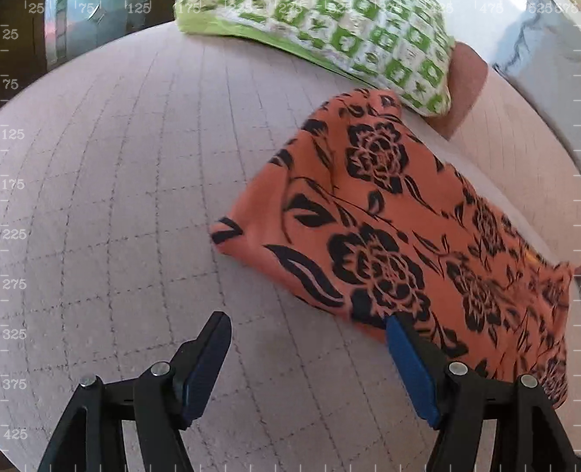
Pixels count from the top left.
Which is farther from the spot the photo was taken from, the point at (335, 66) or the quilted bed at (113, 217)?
the point at (335, 66)

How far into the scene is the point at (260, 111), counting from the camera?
26 cm

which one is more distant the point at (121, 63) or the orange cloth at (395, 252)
the point at (121, 63)

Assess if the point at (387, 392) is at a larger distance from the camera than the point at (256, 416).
yes

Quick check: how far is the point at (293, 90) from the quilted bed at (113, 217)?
27 cm

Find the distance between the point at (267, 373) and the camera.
13 cm

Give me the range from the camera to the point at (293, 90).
31 cm

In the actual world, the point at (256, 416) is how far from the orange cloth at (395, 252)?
13 cm

